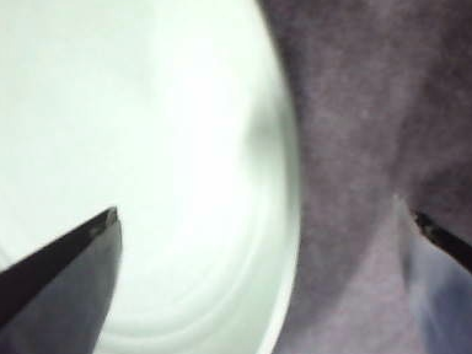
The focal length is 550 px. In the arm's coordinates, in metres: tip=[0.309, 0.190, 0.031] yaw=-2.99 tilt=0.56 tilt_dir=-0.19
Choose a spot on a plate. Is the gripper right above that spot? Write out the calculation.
Plate: pixel (70, 60)
Spot straight below the gripper: (275, 213)
Error right in the image ≈ -0.076 m
Error up in the image ≈ 0.034 m
Image right, in the arm's axes = (cos(yaw), sin(yaw)) = (cos(-2.99), sin(-2.99)) = (-0.989, -0.151)
Image up, in the arm's axes = (-sin(yaw), cos(yaw)) = (0.151, -0.989)
Move = error right * image right + error up * image up = -0.076 * (-0.989, -0.151) + 0.034 * (0.151, -0.989) = (0.080, -0.022) m
Goal = tip + move = (0.309, 0.190) + (0.080, -0.022) = (0.389, 0.168) m
Distance to move = sqrt(0.080^2 + (-0.022)^2) = 0.083 m
Lined up (within 0.02 m)? 0.083 >= 0.02, so no
